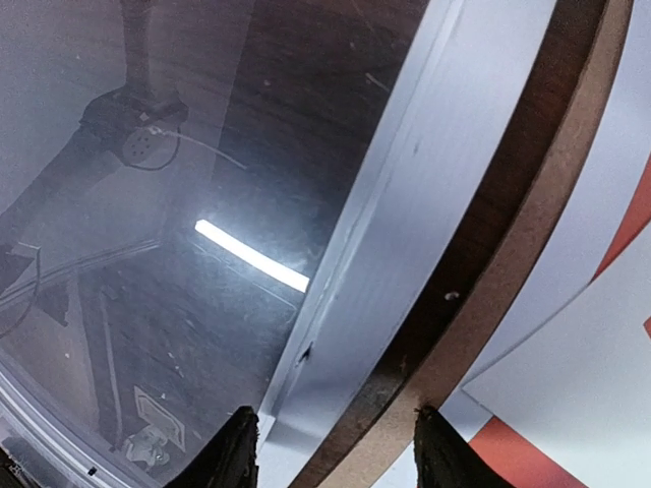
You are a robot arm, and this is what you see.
<question>lateral/vertical alignment correction for the frame rail
(Unit: cm)</question>
<answer>Right 1.4 cm / up 6.1 cm</answer>
